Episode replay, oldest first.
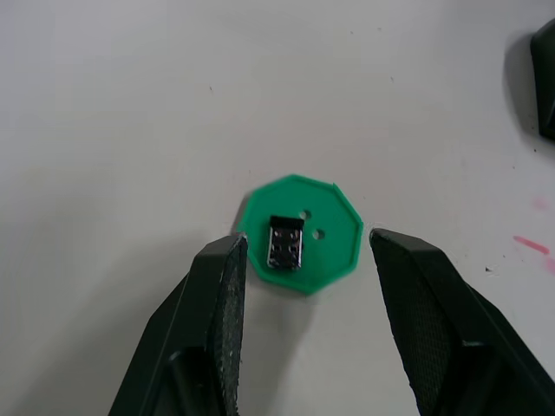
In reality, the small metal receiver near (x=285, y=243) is 1.2 cm wide.
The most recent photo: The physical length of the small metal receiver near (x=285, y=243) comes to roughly 1.9 cm.
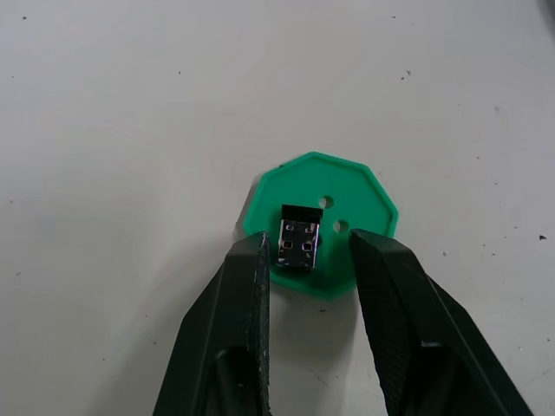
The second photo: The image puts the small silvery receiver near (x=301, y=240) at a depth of 10.1 cm.
